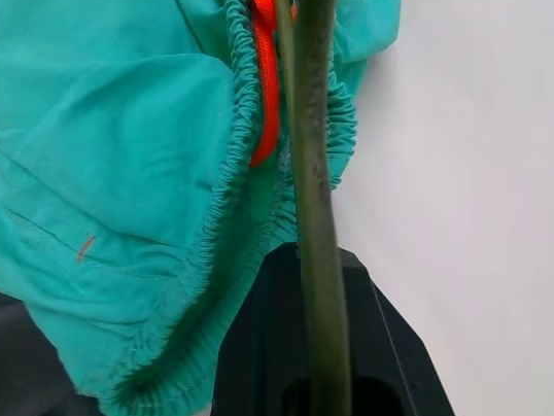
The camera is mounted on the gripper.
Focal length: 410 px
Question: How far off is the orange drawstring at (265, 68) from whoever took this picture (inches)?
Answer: 4 in or so.

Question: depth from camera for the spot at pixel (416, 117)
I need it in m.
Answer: About 0.18 m.

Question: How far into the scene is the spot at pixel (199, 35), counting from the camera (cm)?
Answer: Somewhere near 13 cm.

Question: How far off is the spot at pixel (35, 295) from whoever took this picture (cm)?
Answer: Depth: 11 cm.

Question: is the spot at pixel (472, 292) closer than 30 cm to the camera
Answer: yes

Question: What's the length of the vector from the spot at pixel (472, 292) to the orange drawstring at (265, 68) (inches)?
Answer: About 5 in.

